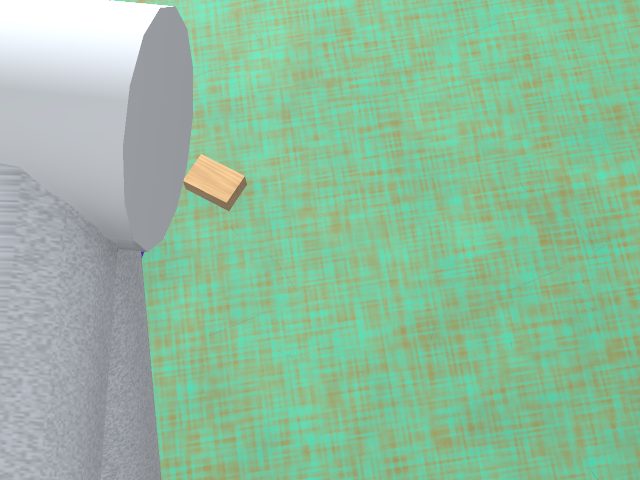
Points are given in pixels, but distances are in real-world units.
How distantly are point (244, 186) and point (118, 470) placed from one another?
1.281ft

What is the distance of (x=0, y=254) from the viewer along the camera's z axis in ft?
1.038

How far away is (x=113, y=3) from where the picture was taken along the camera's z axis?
33.6 centimetres

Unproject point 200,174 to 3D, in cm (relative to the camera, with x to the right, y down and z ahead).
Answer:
(-8.3, -4.6, 78.4)

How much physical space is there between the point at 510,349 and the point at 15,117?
47.4 cm

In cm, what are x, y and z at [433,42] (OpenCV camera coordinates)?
(8.4, -14.7, 83.4)

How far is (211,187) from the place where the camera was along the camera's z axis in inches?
30.66

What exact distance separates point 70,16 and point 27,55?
0.019 meters

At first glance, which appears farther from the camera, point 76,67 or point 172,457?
point 172,457

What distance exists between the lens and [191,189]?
31.05 inches

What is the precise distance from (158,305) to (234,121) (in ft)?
0.492

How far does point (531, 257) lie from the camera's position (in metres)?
0.756

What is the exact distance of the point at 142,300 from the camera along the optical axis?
1.303 ft

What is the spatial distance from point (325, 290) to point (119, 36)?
1.469 ft

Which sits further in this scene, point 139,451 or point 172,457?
point 172,457

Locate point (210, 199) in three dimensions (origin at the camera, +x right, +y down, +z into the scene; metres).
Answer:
(-0.077, -0.028, 0.785)

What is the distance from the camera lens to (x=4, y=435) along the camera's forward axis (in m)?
0.306

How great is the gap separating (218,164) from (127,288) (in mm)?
410

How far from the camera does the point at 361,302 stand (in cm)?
75.0

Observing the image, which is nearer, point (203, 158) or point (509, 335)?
point (509, 335)

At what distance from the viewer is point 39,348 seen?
0.314m

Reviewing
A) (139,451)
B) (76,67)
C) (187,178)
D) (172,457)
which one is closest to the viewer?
(76,67)

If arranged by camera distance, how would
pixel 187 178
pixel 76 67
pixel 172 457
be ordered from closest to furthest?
pixel 76 67
pixel 172 457
pixel 187 178
